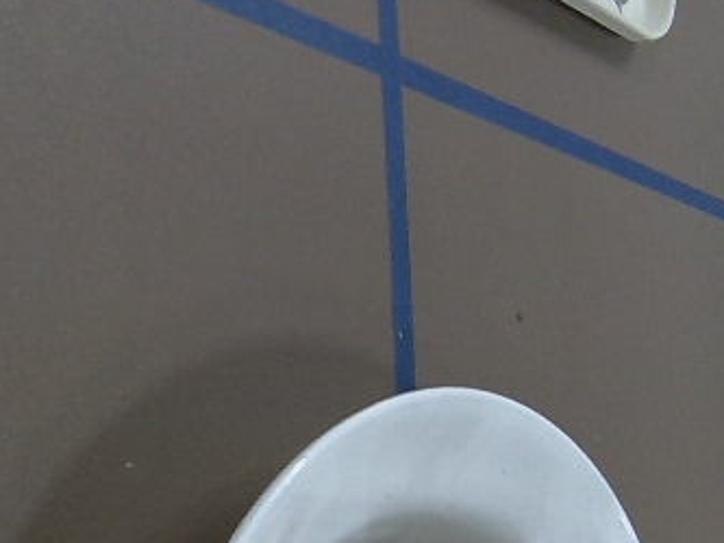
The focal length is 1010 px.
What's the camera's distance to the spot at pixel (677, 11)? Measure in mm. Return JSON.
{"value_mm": 521}

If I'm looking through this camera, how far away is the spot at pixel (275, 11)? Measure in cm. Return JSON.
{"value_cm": 28.8}

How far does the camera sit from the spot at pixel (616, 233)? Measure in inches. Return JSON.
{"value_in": 17.0}

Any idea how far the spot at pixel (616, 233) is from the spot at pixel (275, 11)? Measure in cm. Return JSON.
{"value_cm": 20.1}

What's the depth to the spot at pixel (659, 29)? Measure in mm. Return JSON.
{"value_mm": 466}

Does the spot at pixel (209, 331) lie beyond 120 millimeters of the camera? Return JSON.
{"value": true}

